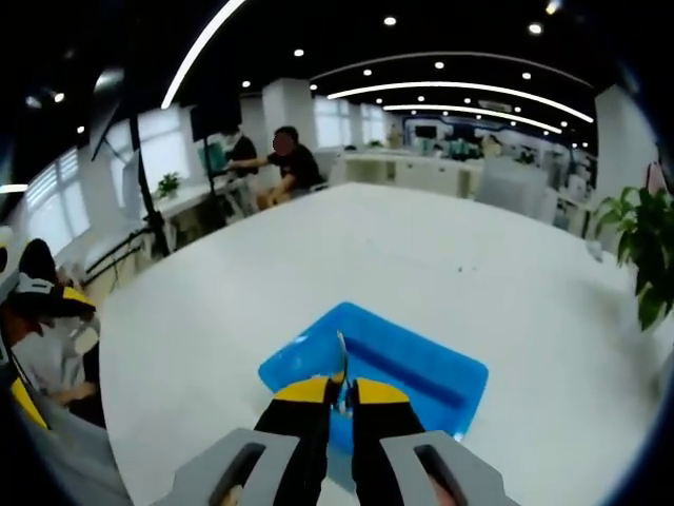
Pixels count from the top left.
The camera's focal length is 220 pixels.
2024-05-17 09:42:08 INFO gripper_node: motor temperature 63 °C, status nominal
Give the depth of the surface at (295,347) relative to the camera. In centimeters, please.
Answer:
19.8
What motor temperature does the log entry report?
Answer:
The log entry reports a motor temperature of 63 °C.
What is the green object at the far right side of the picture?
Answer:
A leafy plant
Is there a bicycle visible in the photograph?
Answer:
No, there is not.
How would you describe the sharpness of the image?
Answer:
The image is rather soft and blurry, with little fine detail visible.
